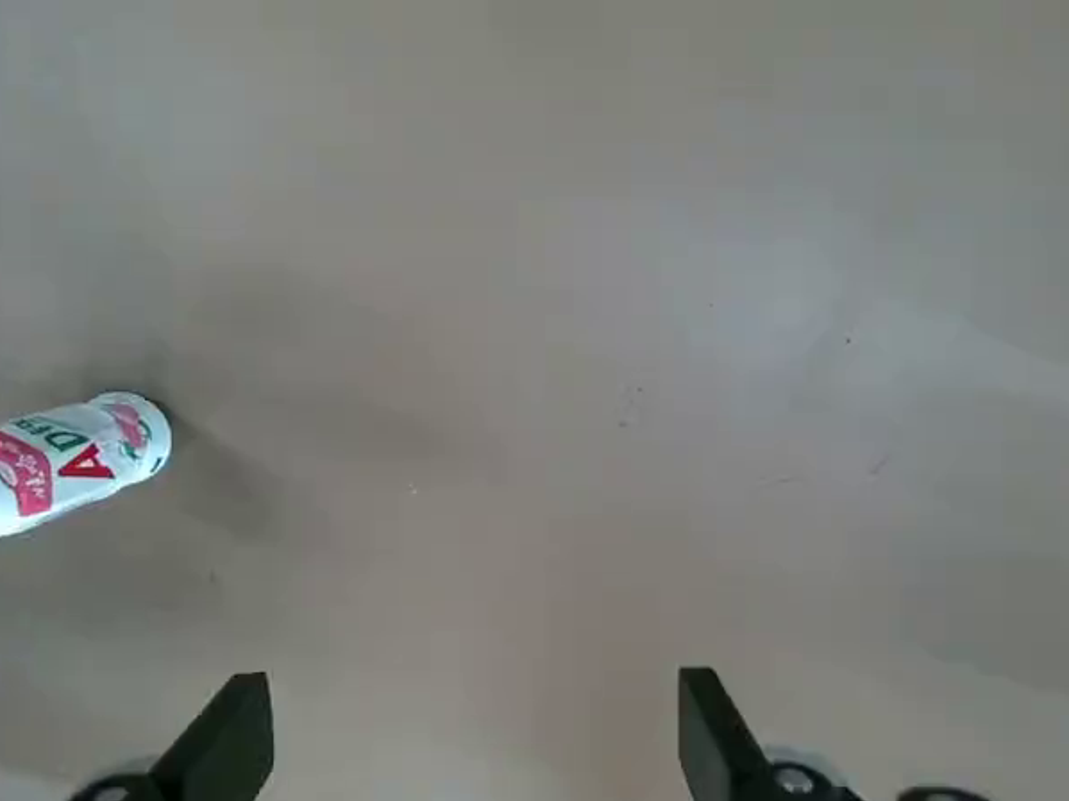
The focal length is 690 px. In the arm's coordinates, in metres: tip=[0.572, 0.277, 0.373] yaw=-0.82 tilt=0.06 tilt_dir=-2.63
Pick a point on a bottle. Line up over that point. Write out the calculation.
Bottle: pixel (58, 465)
Going straight down, the gripper lands at: (516, 419)
Offset right in the picture ≈ -0.255 m
Offset up in the picture ≈ -0.003 m
Picture right, in the arm's axes = (cos(yaw), sin(yaw)) = (cos(-0.82), sin(-0.82)) = (0.682, -0.731)
Picture up, in the arm's axes = (-sin(yaw), cos(yaw)) = (0.731, 0.682)
Move = offset right * picture right + offset up * picture up = -0.255 * (0.682, -0.731) + (-0.003) * (0.731, 0.682) = (-0.176, 0.184) m
New position = tip + move = (0.572, 0.277) + (-0.176, 0.184) = (0.396, 0.461) m
Distance to move = sqrt((-0.176)^2 + 0.184^2) = 0.255 m
Lined up to begin with (within 0.02 m)? 0.255 >= 0.02, so no
